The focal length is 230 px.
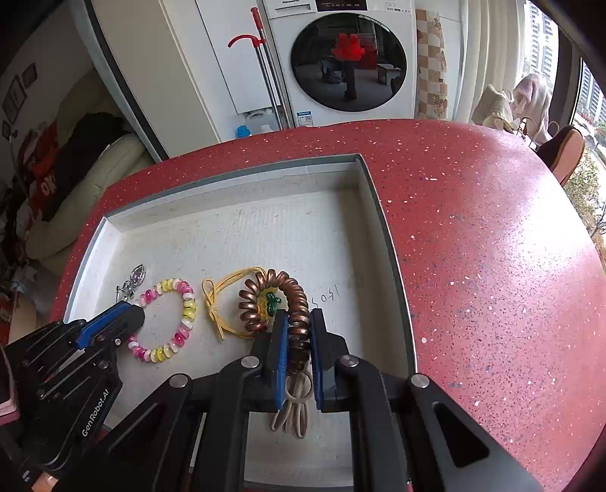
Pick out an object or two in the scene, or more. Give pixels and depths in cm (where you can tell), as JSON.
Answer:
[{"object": "silver heart clip", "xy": [133, 282], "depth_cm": 17.5}, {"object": "red speckled table", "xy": [492, 246], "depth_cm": 13.9}, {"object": "yellow cord bracelet", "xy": [220, 299]}, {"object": "brown spiral coil bracelet", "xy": [273, 280]}, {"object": "shallow white tray", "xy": [242, 204], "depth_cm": 20.5}]

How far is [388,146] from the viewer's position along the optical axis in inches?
8.67

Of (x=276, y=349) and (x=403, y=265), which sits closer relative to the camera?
(x=276, y=349)

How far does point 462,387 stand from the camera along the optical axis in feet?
0.323

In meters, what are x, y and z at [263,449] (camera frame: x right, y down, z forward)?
(-0.019, 0.112, 0.101)

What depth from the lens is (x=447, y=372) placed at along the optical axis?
0.107m

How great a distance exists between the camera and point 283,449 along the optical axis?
100 mm

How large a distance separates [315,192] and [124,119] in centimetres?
129.1

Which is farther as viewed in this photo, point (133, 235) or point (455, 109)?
point (455, 109)

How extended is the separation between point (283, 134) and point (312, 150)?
6.3 centimetres

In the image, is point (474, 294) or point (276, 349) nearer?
point (276, 349)

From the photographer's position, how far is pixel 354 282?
146 mm

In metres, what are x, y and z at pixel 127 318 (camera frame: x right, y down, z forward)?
(-0.125, 0.044, 0.135)

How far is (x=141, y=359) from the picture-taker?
0.142m

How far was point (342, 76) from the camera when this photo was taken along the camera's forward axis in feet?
2.496

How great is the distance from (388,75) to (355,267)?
1.053 metres

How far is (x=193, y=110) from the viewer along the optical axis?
26.16 inches

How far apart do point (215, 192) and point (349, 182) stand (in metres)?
0.118
